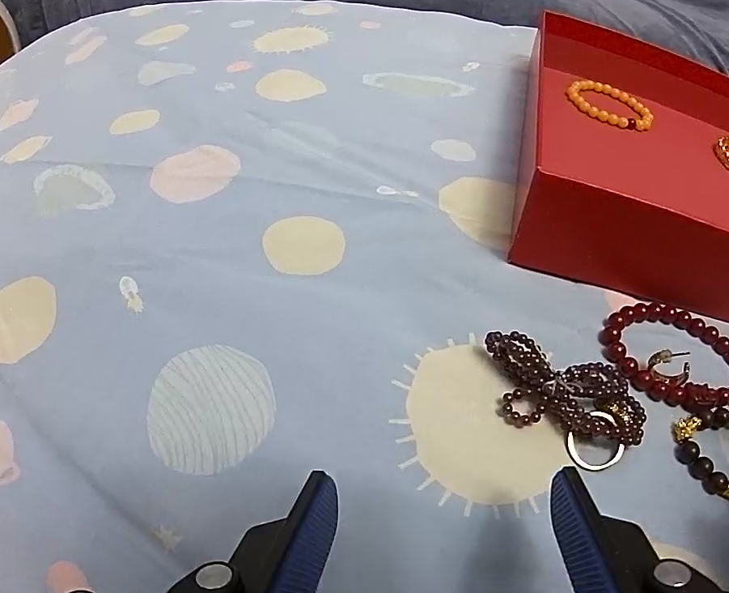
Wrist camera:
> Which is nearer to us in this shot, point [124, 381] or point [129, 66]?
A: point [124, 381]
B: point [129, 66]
A
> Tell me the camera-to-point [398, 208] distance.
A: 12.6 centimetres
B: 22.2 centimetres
B
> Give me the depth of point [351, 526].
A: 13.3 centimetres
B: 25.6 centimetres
A
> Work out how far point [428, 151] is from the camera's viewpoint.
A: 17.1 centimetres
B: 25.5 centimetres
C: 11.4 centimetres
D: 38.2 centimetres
B
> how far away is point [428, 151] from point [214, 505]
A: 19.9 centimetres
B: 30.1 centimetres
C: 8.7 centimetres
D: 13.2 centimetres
A
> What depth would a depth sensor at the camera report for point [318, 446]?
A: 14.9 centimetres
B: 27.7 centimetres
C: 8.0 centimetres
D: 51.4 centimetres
A
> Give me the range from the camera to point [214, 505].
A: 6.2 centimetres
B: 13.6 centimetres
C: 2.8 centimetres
B
